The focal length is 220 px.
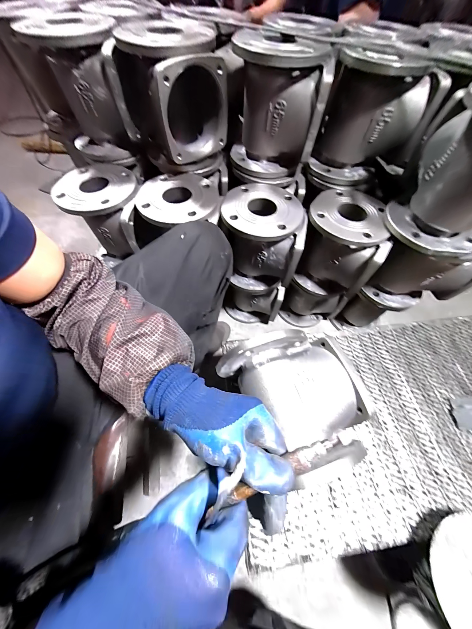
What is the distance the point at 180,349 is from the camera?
0.222 m

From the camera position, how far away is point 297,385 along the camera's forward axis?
0.332 metres

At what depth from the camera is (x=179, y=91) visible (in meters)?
0.599

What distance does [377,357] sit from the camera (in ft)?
1.701

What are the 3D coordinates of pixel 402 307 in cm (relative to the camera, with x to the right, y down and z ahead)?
(44.0, -1.8, 57.1)

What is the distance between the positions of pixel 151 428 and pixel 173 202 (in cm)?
59.4

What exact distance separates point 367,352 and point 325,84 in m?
0.540

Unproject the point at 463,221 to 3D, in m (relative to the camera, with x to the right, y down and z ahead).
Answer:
(0.403, -0.165, 0.382)

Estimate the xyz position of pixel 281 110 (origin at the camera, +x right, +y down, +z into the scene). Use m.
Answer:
(0.088, -0.395, 0.418)

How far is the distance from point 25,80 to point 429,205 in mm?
1441

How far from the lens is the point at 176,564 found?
0.152m

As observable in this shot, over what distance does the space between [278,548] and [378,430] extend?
280 mm

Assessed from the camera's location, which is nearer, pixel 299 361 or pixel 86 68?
pixel 299 361

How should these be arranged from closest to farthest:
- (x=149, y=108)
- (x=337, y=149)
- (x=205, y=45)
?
(x=205, y=45) < (x=149, y=108) < (x=337, y=149)

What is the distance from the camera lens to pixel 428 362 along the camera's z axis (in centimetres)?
51.5

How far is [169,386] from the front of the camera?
0.674ft

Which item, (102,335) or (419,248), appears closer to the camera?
(102,335)

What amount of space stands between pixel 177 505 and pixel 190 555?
30 mm

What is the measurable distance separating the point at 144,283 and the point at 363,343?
0.513 meters

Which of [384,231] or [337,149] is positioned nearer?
[384,231]

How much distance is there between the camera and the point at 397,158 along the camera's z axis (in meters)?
0.490

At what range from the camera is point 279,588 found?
46.8 centimetres

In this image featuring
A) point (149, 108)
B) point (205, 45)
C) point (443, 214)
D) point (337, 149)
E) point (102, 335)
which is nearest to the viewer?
point (102, 335)
